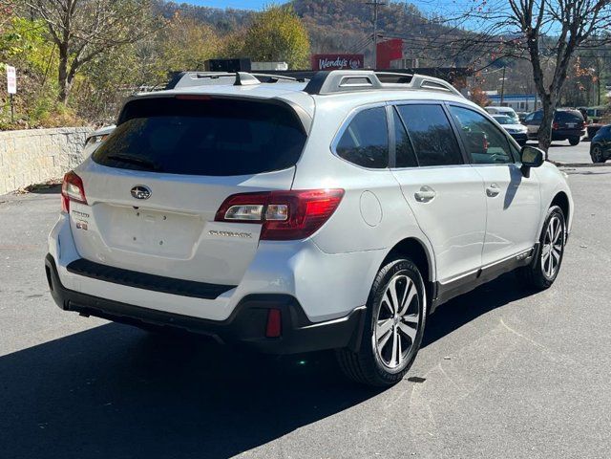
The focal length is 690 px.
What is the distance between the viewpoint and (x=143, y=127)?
4.14m

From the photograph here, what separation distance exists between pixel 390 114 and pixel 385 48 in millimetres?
51346

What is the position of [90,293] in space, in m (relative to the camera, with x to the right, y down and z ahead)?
(-1.23, 0.36, 3.97)

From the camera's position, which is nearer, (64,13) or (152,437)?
(152,437)

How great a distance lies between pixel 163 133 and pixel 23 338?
2127mm

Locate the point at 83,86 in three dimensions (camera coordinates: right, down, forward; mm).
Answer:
(-6737, -4332, 21094)

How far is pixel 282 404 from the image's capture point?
404 cm

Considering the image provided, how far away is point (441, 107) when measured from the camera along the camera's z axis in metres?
5.16

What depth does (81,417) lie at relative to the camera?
3816 millimetres

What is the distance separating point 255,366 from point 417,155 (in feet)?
5.81

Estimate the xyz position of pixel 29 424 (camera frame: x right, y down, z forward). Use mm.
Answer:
(-1478, 1039, 3717)

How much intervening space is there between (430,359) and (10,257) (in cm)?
510

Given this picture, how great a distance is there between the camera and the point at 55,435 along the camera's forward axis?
359cm

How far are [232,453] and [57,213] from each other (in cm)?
819

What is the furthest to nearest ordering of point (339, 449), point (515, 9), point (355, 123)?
point (515, 9) → point (355, 123) → point (339, 449)

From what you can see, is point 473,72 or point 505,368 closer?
point 505,368

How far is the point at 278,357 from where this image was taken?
4.71 meters

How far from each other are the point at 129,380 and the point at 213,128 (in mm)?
1685

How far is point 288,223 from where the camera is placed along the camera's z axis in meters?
3.53

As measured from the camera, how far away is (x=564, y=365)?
4.68 meters

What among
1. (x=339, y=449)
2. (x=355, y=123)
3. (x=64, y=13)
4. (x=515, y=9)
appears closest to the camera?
(x=339, y=449)

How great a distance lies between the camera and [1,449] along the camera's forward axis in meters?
3.44

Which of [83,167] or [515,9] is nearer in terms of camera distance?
[83,167]
